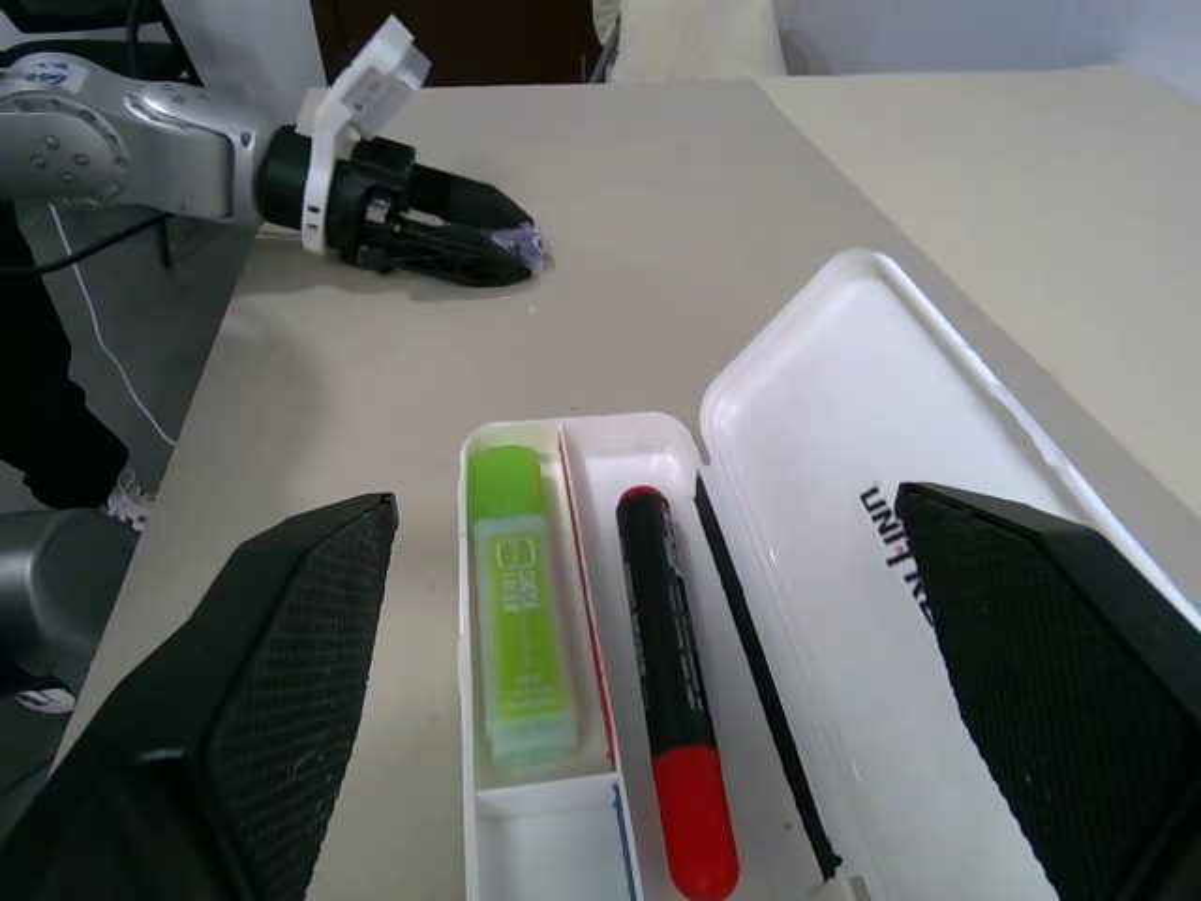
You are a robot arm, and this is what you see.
closer one? the lid located at [501, 473] / the green marker located at [532, 714]
Reply in plain English.
Answer:
Measured from the camera, the closer of the lid located at [501, 473] and the green marker located at [532, 714] is the green marker.
Is the green marker located at [532, 714] more than 5 cm wide, edge to edge? Reply YES or NO.
Answer:
NO
I'm curious how wide the lid located at [501, 473] is. Reply in plain English.
Answer:
The lid located at [501, 473] measures 2.5 cm across.
